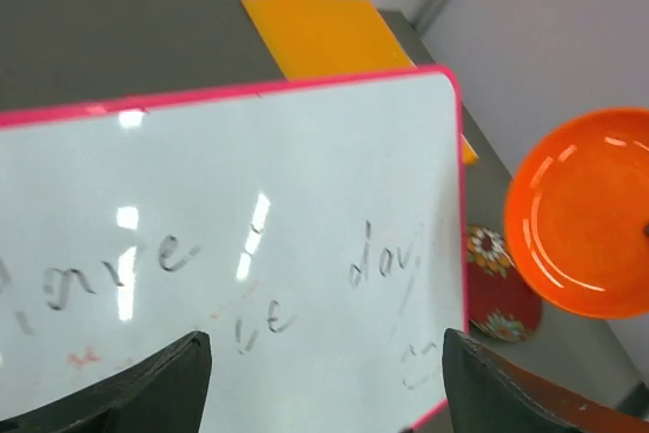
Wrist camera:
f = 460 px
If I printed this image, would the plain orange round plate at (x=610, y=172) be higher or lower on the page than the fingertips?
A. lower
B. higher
B
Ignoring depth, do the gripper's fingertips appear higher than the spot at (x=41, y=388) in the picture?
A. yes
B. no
A
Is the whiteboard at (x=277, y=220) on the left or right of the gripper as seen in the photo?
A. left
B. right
A
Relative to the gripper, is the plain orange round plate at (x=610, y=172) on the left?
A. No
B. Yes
A
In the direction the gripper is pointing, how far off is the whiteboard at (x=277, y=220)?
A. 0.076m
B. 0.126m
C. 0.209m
B
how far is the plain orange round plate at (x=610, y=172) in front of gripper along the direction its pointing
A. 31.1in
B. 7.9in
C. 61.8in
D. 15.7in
B
